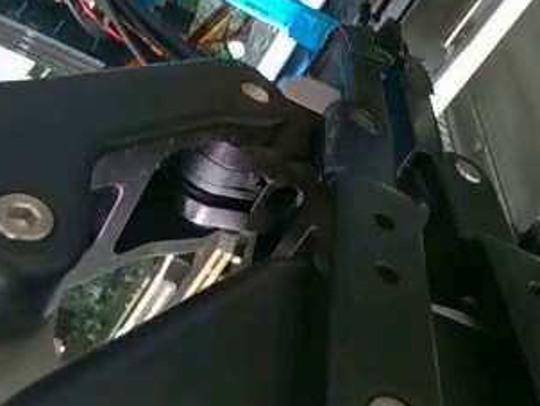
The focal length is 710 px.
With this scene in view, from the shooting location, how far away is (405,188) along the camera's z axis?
0.129 metres

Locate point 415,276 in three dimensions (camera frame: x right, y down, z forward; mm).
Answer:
(17, 9, 84)

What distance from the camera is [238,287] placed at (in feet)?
0.266

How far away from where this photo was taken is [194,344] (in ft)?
0.237

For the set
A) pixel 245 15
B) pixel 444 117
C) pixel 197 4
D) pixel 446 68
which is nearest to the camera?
pixel 446 68

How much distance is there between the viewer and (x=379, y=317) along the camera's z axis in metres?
0.076

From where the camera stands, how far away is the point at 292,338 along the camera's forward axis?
3.05 inches

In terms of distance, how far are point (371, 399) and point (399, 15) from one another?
0.115m

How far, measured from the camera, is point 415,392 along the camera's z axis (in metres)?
0.069

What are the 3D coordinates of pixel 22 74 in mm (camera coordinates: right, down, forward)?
(-117, -61, 340)

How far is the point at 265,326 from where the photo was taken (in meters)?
0.078

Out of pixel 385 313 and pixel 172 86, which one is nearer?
pixel 385 313

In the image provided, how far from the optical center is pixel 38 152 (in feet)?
0.264

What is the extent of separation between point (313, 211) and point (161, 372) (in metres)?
0.035

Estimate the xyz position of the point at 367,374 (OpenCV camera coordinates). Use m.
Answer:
(0.009, 0.016, 0.069)

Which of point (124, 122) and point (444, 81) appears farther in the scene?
point (444, 81)

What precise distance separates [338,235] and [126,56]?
231 mm

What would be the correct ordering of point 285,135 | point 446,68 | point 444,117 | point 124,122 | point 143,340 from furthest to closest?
1. point 444,117
2. point 446,68
3. point 285,135
4. point 124,122
5. point 143,340

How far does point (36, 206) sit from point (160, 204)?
35mm

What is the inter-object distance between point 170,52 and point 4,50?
0.396ft

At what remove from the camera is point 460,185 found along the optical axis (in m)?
0.119

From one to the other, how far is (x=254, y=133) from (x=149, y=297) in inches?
9.28

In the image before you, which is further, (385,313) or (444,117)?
(444,117)
